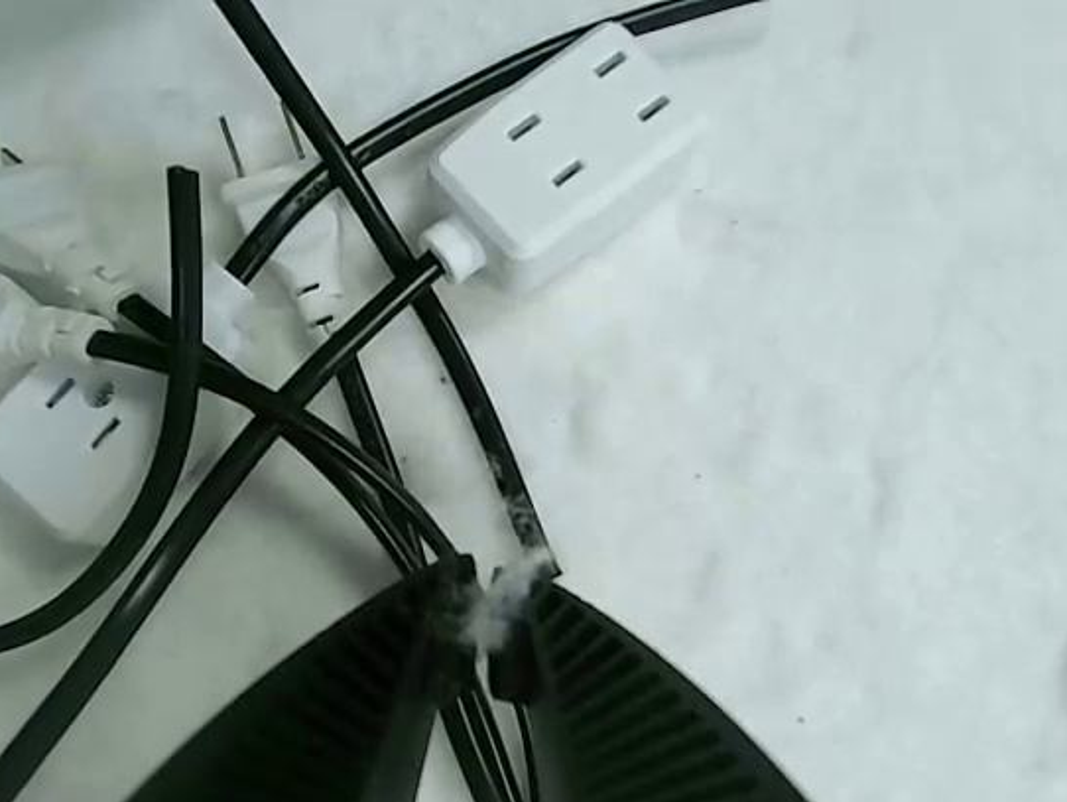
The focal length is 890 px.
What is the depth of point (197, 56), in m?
0.199
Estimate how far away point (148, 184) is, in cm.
19.4
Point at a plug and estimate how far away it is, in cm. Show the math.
Pixel: (589, 138)
Opposite edges: (441, 259), (668, 79)
Apparent span = √((668 - 441)² + (259 - 79)²) = 290 px
True span ≈ 5.4 cm
Distance = focal length × true span / apparent span = 890 × 5.4 / 290 = 16.6 cm
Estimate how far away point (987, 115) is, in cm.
18.6
